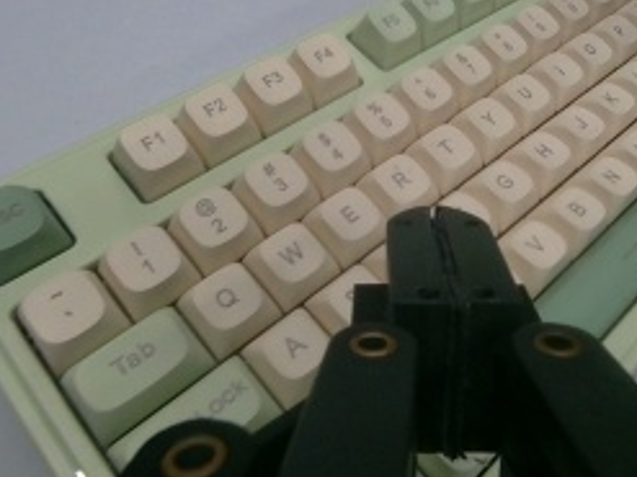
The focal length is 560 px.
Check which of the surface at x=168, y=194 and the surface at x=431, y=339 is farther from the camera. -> the surface at x=168, y=194
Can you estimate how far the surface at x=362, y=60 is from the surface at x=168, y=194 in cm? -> 7.7 centimeters
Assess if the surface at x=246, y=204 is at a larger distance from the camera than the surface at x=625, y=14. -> no
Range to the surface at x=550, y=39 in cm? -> 18.6 centimeters
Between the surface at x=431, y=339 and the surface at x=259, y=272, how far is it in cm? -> 7.1 centimeters
